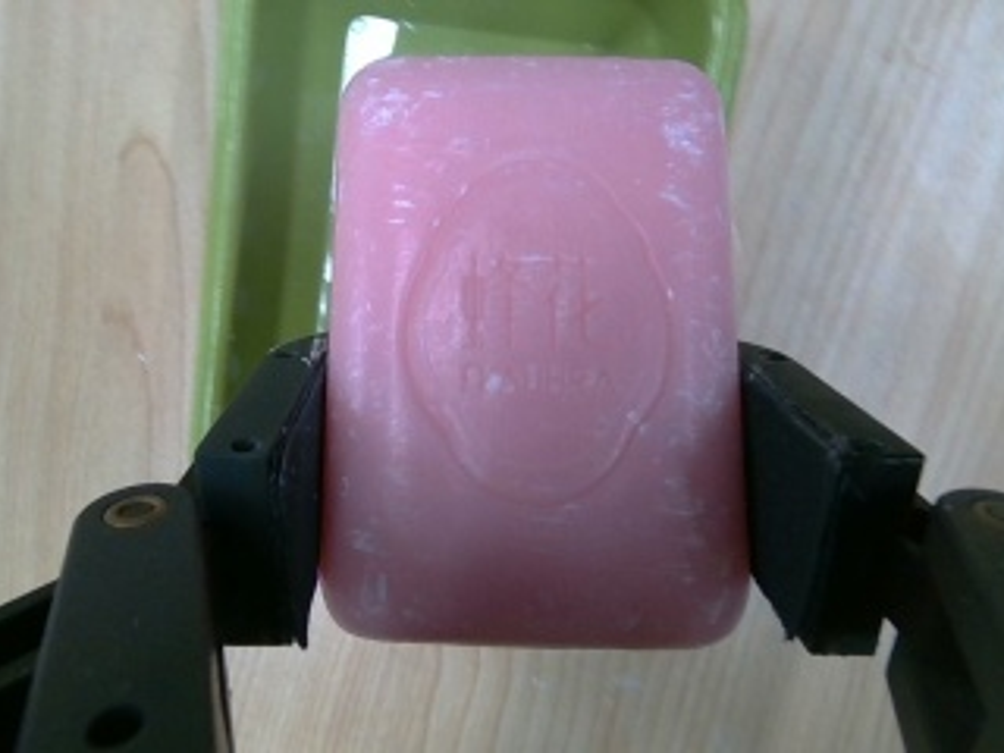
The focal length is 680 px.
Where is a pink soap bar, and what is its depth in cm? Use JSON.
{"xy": [531, 497], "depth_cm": 7.2}
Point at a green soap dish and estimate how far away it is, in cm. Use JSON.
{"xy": [296, 42], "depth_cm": 13.2}
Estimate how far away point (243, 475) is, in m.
0.066
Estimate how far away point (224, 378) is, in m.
0.131
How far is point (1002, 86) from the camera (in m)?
0.146
